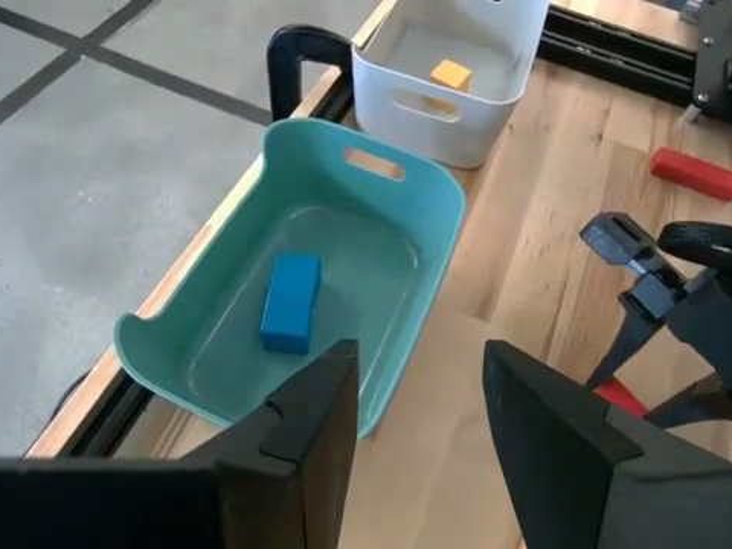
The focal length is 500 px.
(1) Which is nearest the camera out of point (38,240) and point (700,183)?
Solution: Point (700,183), it seems.
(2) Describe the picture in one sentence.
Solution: Black gripper fingers are over a wooden table with a teal bin holding a blue block, a white bin holding a yellow-orange block, and another black gripper at the right near red objects.
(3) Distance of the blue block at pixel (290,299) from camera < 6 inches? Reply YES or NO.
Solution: NO
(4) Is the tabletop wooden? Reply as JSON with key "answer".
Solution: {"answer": "yes"}
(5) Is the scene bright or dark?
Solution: The scene is brightly and fairly evenly lit.
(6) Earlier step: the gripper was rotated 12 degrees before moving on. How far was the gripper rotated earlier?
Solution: 12 degrees
